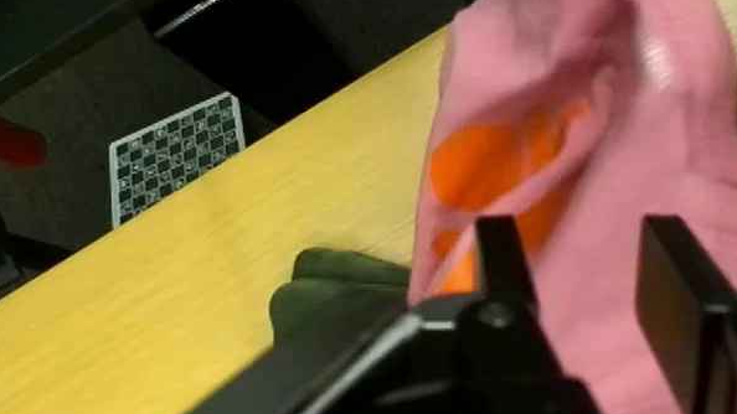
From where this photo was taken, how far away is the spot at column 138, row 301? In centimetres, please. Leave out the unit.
43.1
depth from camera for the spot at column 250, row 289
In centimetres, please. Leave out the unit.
41.8
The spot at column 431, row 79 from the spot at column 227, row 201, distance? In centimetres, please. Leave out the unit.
11.0
